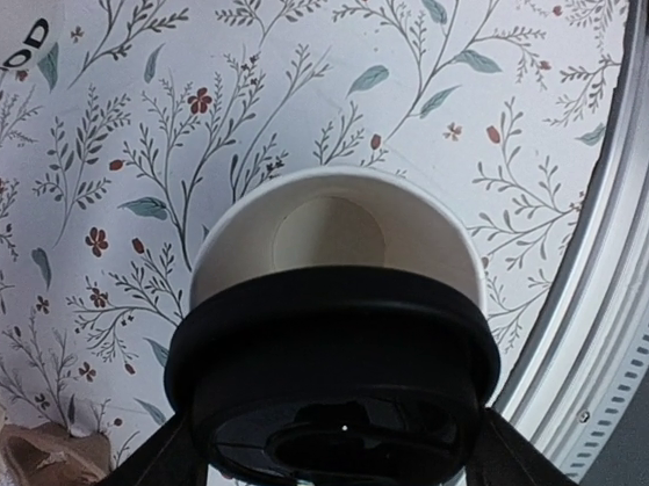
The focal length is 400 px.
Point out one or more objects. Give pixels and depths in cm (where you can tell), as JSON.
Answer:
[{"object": "white cup", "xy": [240, 243]}, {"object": "black lid", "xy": [332, 353], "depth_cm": 6.8}]

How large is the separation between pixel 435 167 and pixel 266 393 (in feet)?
0.576

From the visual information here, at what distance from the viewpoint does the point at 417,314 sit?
0.235 feet

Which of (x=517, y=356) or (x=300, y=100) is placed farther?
(x=517, y=356)

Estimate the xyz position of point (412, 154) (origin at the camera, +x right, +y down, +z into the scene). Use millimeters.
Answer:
(48, -48, 210)

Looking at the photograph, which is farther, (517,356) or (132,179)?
(517,356)

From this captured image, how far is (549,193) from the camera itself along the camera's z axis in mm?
215

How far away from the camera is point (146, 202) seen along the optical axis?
211 millimetres

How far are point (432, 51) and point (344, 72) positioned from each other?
0.173 feet

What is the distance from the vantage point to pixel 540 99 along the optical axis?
0.205 m

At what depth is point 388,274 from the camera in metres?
0.074

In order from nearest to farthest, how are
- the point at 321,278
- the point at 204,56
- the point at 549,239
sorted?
the point at 321,278 → the point at 204,56 → the point at 549,239

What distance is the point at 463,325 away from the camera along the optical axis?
0.076 meters

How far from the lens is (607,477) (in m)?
0.259

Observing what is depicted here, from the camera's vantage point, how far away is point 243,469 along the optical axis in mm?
92

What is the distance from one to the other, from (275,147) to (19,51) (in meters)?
0.170

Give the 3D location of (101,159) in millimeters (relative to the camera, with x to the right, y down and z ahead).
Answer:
(-133, -49, 206)

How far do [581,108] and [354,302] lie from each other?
0.230 metres
